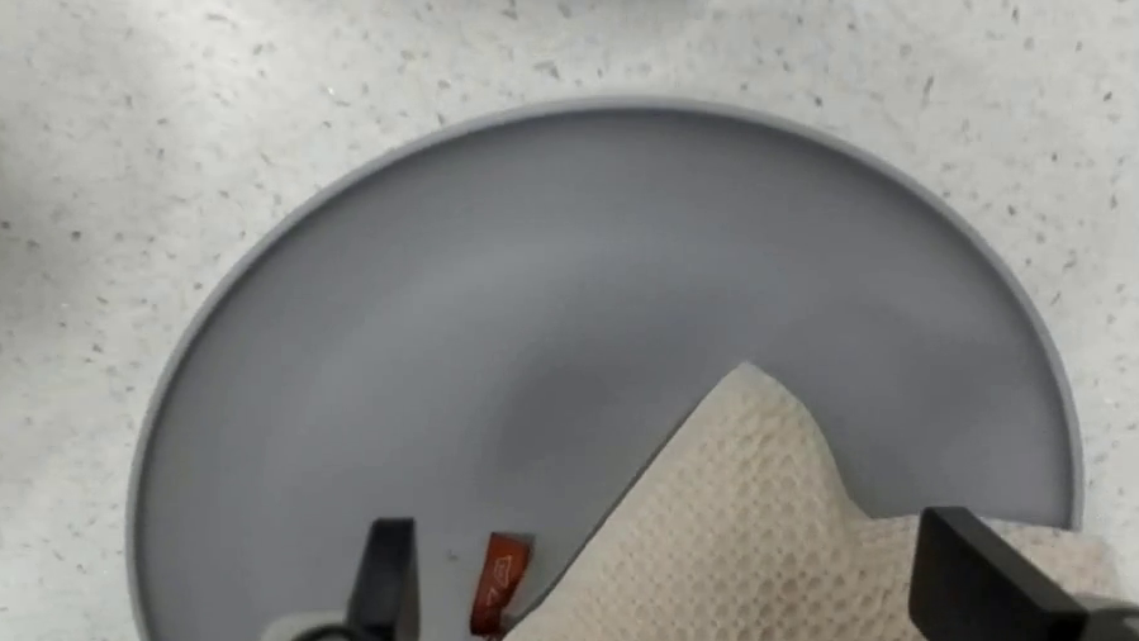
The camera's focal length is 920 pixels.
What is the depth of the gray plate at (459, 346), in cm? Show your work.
Actual span ~ 22.9 cm
Edge pixels: (133, 491), (1001, 265)
Span in the image = sqrt((1001 - 133)**2 + (491 - 265)**2) = 897 px
Distance from the camera = focal length * actual span / span in the image = 920 * 22.9 / 897 = 23.5 cm
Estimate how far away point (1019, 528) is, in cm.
23.5
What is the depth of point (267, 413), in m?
0.249
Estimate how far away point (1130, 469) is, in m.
0.269
